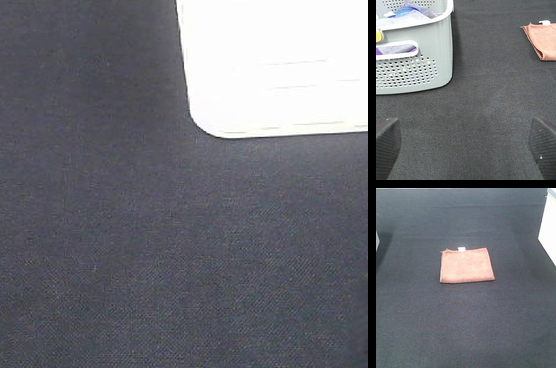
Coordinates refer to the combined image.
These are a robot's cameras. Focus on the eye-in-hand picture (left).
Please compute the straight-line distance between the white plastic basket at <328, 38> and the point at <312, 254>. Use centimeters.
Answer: 12.4
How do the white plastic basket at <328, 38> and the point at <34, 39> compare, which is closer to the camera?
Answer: white plastic basket at <328, 38>
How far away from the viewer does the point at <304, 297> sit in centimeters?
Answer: 40.1
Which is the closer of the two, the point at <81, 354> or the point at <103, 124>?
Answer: point at <81, 354>
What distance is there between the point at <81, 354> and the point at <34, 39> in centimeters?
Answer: 28.8
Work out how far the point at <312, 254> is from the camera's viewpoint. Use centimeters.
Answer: 42.1
